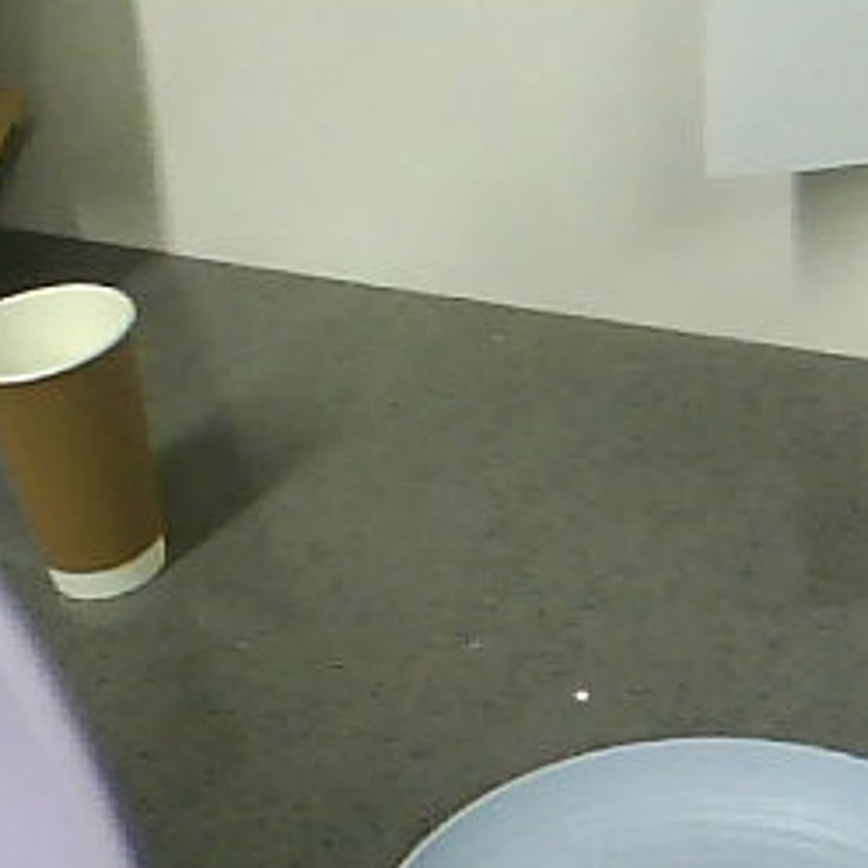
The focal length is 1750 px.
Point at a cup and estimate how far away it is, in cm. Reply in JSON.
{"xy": [47, 358], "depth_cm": 79.7}
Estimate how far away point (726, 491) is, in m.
0.775
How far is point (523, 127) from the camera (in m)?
0.895
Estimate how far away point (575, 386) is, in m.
0.878
